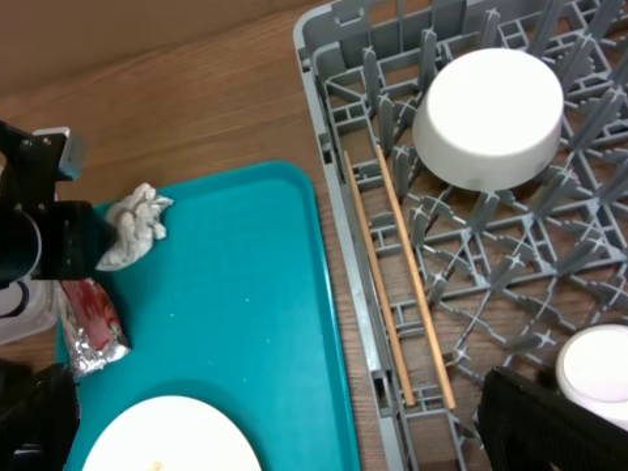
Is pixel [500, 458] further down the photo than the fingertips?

yes

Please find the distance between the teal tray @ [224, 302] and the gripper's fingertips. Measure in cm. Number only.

34.5

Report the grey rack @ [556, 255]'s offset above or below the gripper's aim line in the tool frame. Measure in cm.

down 9.4

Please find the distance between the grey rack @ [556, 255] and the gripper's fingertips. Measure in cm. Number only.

35.3

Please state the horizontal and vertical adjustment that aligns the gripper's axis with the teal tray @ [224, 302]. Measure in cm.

left 5.6 and down 17.3

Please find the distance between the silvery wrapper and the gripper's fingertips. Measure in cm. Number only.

40.4

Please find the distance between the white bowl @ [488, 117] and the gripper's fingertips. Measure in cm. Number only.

30.9

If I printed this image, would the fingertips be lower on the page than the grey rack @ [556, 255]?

yes

